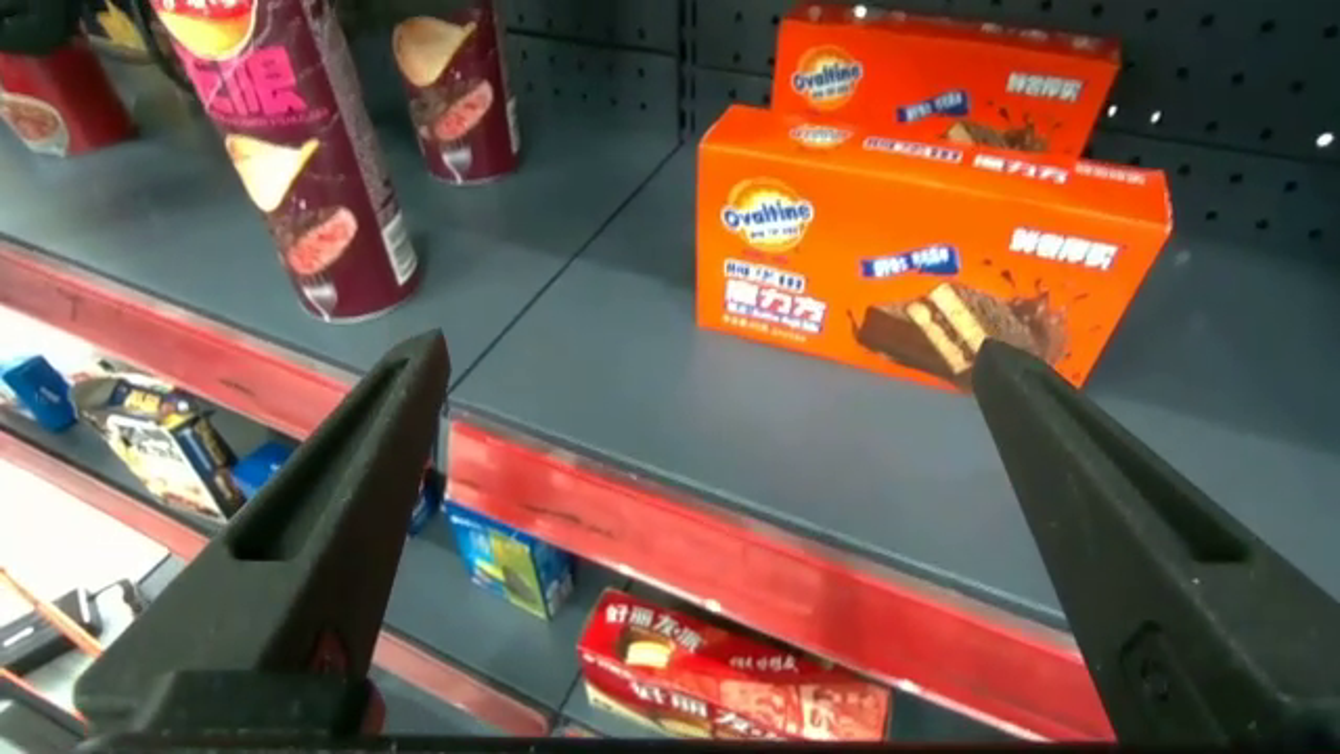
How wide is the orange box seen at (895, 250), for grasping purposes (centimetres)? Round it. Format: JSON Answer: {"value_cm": 11}
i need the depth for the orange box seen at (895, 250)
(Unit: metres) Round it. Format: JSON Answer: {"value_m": 0.29}
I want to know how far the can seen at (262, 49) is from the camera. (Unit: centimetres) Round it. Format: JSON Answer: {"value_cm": 27}
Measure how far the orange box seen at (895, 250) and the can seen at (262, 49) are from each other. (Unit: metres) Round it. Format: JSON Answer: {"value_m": 0.27}
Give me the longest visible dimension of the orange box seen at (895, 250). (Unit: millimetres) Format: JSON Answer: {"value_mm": 177}
